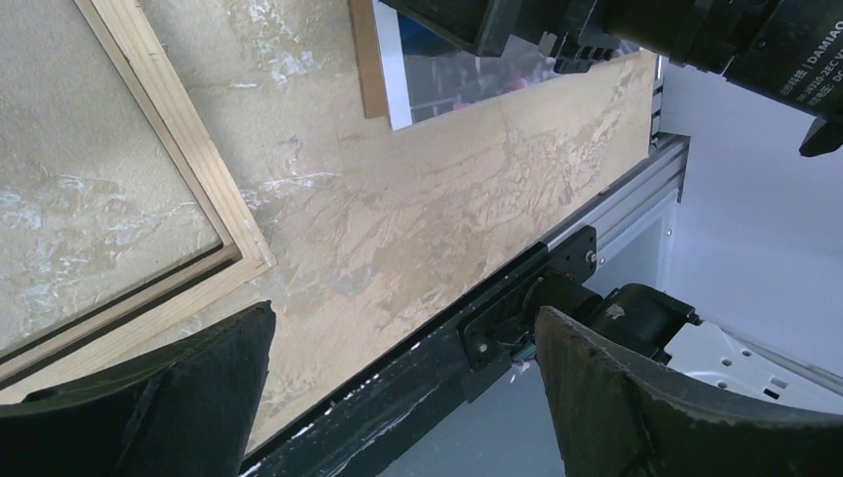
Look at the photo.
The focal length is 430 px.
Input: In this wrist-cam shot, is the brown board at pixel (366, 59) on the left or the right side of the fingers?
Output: left
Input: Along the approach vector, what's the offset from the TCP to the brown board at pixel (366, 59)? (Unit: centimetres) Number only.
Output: 17.0
